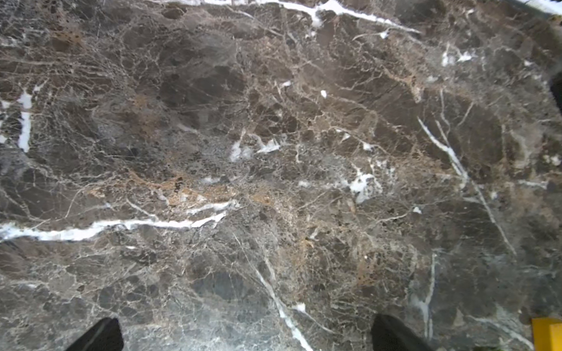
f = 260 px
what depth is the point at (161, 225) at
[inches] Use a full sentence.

The point at (161, 225) is at a depth of 7.1 inches.

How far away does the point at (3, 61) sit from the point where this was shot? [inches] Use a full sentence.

The point at (3, 61) is at a depth of 6.0 inches.

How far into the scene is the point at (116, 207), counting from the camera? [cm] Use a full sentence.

The range from the camera to the point at (116, 207) is 16.9 centimeters.

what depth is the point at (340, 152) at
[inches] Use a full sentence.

In camera coordinates, the point at (340, 152) has a depth of 9.6 inches.

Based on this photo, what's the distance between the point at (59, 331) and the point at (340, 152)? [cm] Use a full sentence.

As the crow flies, the point at (59, 331) to the point at (340, 152) is 24.5 centimeters.

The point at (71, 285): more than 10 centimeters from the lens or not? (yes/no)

yes

